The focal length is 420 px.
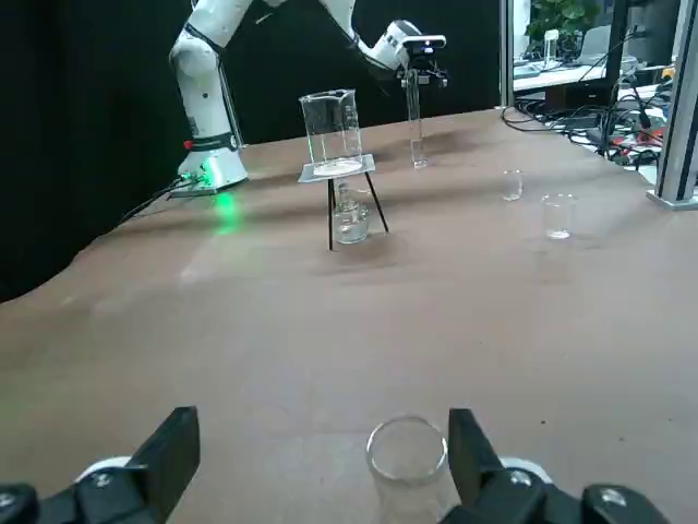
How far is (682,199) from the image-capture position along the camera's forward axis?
0.67 m

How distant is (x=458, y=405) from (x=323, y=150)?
0.47 m

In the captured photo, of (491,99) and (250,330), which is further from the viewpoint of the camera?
(491,99)

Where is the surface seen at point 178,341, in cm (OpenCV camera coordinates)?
(-22.6, 10.2, 55.2)

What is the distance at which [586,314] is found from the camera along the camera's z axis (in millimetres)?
470

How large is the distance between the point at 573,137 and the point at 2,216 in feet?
4.41

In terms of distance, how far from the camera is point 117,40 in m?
1.14

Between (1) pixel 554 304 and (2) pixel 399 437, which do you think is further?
(1) pixel 554 304

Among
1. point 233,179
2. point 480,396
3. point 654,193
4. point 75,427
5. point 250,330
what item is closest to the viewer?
point 480,396

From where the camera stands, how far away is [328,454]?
1.174ft

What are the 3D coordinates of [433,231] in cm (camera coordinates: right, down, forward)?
(14.5, -5.5, 73.7)

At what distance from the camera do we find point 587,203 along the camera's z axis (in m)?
0.74

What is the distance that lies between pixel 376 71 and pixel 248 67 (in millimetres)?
743

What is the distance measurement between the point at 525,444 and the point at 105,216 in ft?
3.48

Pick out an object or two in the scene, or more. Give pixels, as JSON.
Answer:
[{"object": "smaller glass vessel", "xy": [351, 222]}]

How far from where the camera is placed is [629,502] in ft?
0.28

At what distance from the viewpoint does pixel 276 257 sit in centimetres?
74.5

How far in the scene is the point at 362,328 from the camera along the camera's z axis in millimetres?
516
